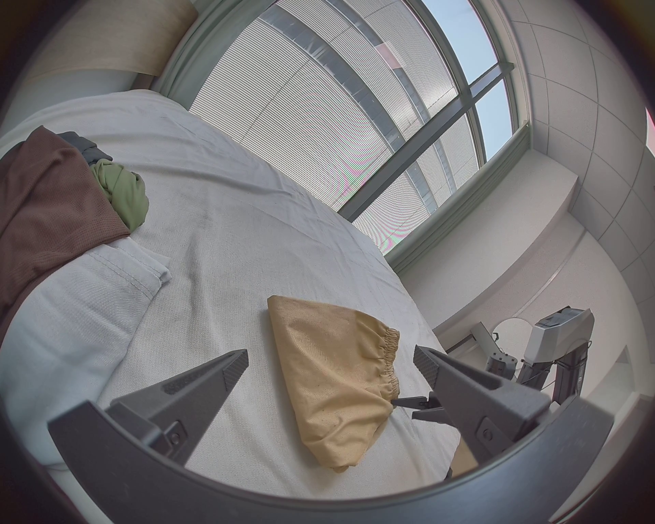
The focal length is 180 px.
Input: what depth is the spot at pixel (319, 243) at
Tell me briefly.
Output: The spot at pixel (319, 243) has a depth from the camera of 60.7cm.
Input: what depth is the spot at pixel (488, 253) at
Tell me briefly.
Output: The spot at pixel (488, 253) has a depth from the camera of 150.8cm.
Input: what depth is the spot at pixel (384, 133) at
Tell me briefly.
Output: The spot at pixel (384, 133) has a depth from the camera of 112.7cm.
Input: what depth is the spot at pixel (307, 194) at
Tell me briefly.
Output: The spot at pixel (307, 194) has a depth from the camera of 103.2cm.
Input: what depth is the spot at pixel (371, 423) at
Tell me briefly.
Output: The spot at pixel (371, 423) has a depth from the camera of 18.4cm.
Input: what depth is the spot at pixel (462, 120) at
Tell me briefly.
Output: The spot at pixel (462, 120) has a depth from the camera of 112.5cm.
